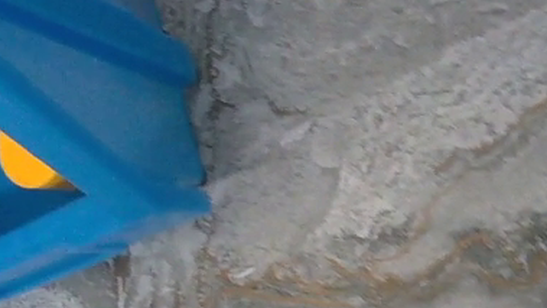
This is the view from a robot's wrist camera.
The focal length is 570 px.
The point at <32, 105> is 9.6 centimeters above the work surface.
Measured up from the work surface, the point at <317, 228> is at 0.0 centimeters.
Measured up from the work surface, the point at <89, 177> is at 7.5 centimeters.
